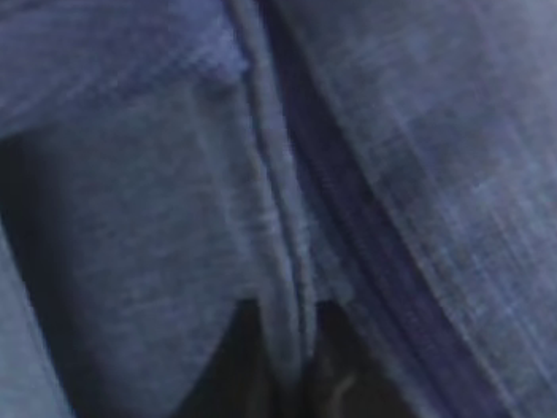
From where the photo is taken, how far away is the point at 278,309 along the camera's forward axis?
4.25 inches

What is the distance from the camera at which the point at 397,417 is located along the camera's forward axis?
8.7 cm

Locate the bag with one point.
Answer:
(483, 116)

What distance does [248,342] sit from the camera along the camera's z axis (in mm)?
103

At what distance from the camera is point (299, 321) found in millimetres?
107
